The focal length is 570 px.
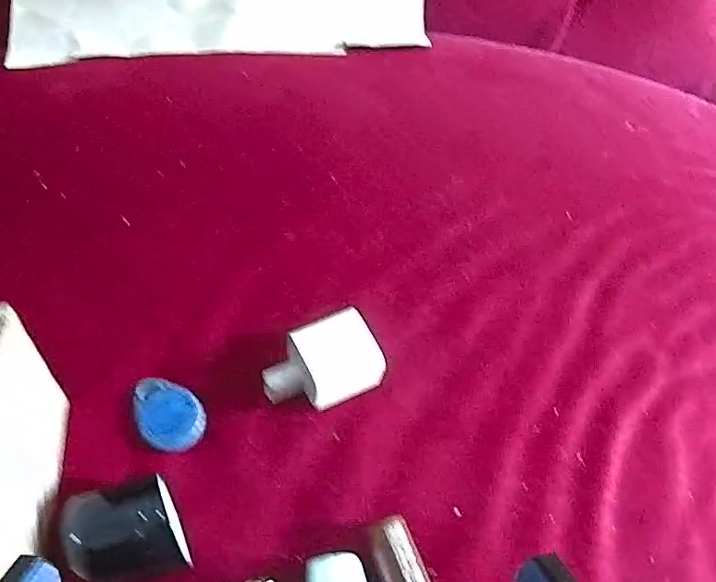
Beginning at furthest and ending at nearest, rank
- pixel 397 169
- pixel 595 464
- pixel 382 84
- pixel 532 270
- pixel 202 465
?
pixel 382 84
pixel 397 169
pixel 532 270
pixel 595 464
pixel 202 465

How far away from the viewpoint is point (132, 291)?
0.799 ft

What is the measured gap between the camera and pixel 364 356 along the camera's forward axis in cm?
21.6

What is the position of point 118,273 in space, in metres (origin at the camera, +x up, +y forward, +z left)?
(0.011, 0.248, 0.110)

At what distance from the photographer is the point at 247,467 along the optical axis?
0.209 m

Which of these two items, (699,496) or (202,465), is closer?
(202,465)

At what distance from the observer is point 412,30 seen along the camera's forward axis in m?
0.390

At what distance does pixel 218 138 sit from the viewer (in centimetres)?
30.6

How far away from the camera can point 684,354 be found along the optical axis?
0.910 feet

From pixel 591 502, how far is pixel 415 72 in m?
0.286

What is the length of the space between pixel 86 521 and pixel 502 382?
0.181 meters

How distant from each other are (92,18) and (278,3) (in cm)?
13.2

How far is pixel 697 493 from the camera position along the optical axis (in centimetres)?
23.6

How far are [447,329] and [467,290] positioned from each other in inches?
1.03

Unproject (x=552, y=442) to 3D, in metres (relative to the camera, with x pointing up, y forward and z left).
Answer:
(-0.064, 0.235, -0.088)

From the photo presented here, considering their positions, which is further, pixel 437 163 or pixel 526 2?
pixel 526 2

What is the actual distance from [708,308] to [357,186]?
22.0 centimetres

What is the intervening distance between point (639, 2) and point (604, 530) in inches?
17.07

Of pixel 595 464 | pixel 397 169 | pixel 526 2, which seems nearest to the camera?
pixel 595 464

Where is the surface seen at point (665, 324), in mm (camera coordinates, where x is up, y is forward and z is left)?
(-11, 285, -172)

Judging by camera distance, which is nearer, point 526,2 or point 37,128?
point 37,128

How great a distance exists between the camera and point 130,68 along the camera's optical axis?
0.340 meters

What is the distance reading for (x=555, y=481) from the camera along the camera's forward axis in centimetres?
22.6
